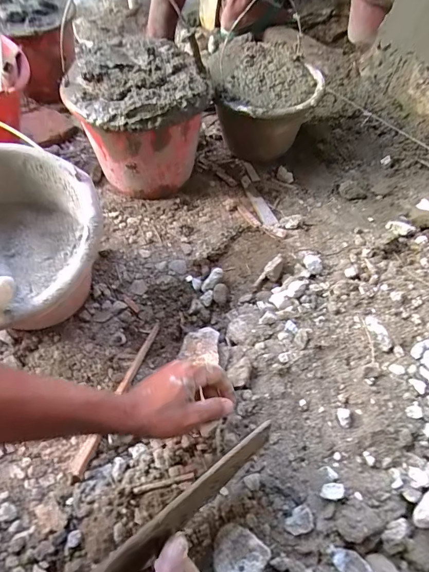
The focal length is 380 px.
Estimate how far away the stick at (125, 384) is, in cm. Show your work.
Endpoints: (159, 322), (71, 480)
True size ≈ 27.7 cm
Apparent size = √((159 - 71)² + (480 - 322)²) = 181 px
Depth = focal length × true size / apparent size = 380 × 27.7 / 181 = 58.2 cm
